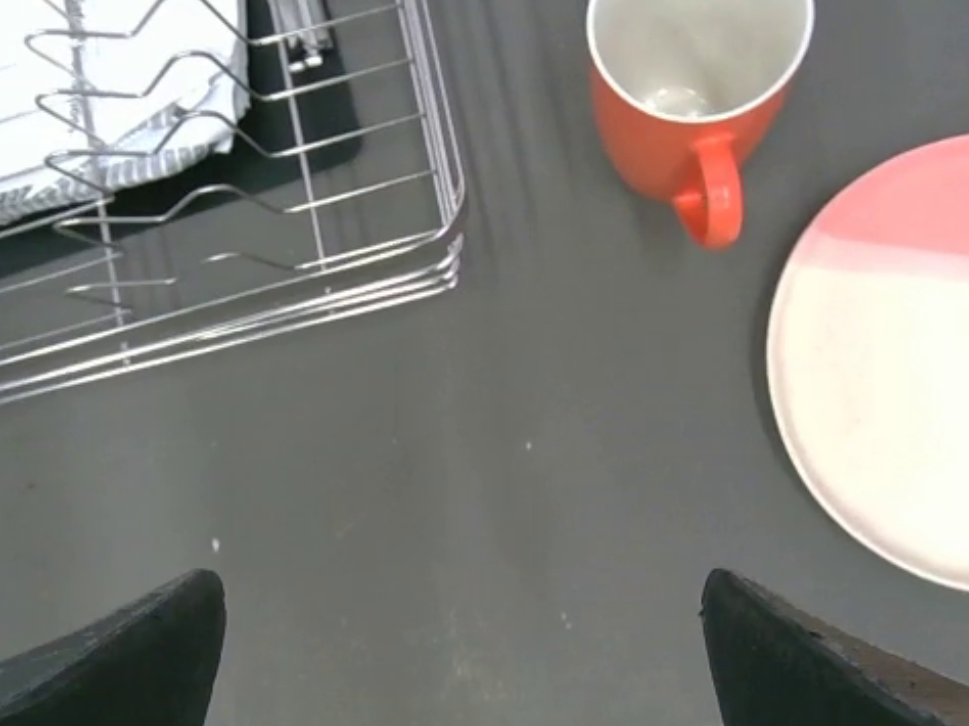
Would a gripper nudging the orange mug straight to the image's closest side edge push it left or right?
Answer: Right
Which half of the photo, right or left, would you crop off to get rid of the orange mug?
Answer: Right
